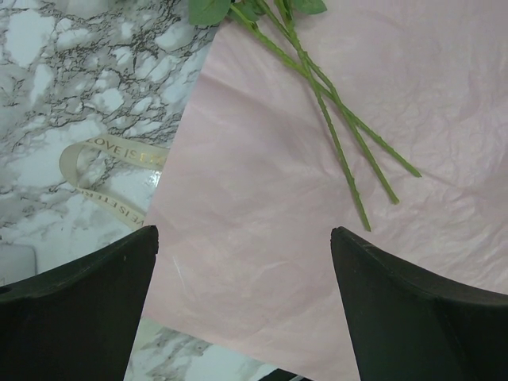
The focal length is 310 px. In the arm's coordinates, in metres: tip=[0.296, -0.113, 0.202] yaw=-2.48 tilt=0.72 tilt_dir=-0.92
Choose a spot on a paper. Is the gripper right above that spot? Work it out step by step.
Paper: at (251, 198)
Spot straight below the gripper: (249, 185)
Offset right in the picture ≈ 0.001 m
Offset up in the picture ≈ -0.015 m
Picture right, in the arm's axes = (cos(yaw), sin(yaw)) = (cos(-2.48), sin(-2.48)) = (-0.789, -0.614)
Picture up, in the arm's axes = (-sin(yaw), cos(yaw)) = (0.614, -0.789)
Move = offset right × picture right + offset up × picture up = 0.001 × (-0.789, -0.614) + (-0.015) × (0.614, -0.789) = (-0.010, 0.011) m
New position = tip + move = (0.296, -0.113) + (-0.010, 0.011) = (0.286, -0.102) m
Distance to move = √((-0.010)² + 0.011²) = 0.015 m
Lined up (within 0.02 m)? 0.015 < 0.02, so yes
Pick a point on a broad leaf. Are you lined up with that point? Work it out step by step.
Broad leaf: at (205, 12)
Spot straight below the gripper: (249, 185)
Offset right in the picture ≈ -0.037 m
Offset up in the picture ≈ 0.156 m
Picture right, in the arm's axes = (cos(yaw), sin(yaw)) = (cos(-2.48), sin(-2.48)) = (-0.789, -0.614)
Picture up, in the arm's axes = (-sin(yaw), cos(yaw)) = (0.614, -0.789)
Move = offset right × picture right + offset up × picture up = -0.037 × (-0.789, -0.614) + 0.156 × (0.614, -0.789) = (0.125, -0.100) m
New position = tip + move = (0.296, -0.113) + (0.125, -0.100) = (0.421, -0.213) m
Distance to move = √(0.125² + (-0.100)²) = 0.160 m
Lined up (within 0.02 m)? 0.160 ≥ 0.02, so no
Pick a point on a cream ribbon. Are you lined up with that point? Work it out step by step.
Cream ribbon: at (138, 154)
Spot straight below the gripper: (249, 185)
Offset right in the picture ≈ -0.117 m
Offset up in the picture ≈ 0.034 m
Picture right, in the arm's axes = (cos(yaw), sin(yaw)) = (cos(-2.48), sin(-2.48)) = (-0.789, -0.614)
Picture up, in the arm's axes = (-sin(yaw), cos(yaw)) = (0.614, -0.789)
Move = offset right × picture right + offset up × picture up = -0.117 × (-0.789, -0.614) + 0.034 × (0.614, -0.789) = (0.113, 0.045) m
New position = tip + move = (0.296, -0.113) + (0.113, 0.045) = (0.409, -0.068) m
Distance to move = √(0.113² + 0.045²) = 0.122 m
Lined up (within 0.02 m)? 0.122 ≥ 0.02, so no
